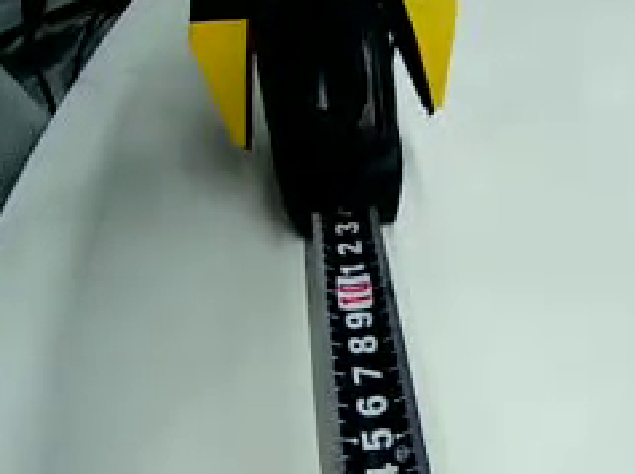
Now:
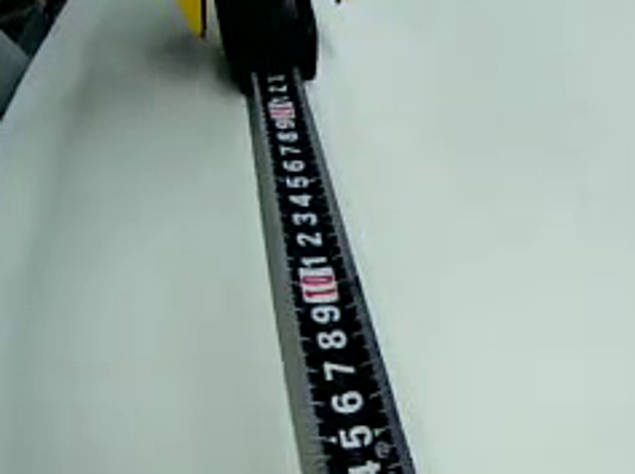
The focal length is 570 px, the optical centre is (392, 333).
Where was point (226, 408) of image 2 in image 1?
out of view
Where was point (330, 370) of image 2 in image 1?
moved
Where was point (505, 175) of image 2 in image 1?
out of view
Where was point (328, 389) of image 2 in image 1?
moved
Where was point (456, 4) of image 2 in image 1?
[570, 107]
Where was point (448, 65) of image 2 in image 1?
[567, 211]
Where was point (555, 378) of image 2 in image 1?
out of view
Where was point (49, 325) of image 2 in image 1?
out of view
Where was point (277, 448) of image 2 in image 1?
out of view
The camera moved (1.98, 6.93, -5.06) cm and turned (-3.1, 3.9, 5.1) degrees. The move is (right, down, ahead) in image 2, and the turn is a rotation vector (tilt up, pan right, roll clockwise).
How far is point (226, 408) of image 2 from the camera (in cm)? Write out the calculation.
Same point in image 1: out of view, so can't triangulate
Depth by eye ≈ 16.0 cm
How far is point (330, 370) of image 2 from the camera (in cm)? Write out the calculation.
Same point in image 1: it moved, so can't triangulate
Depth by eye ≈ 15.2 cm
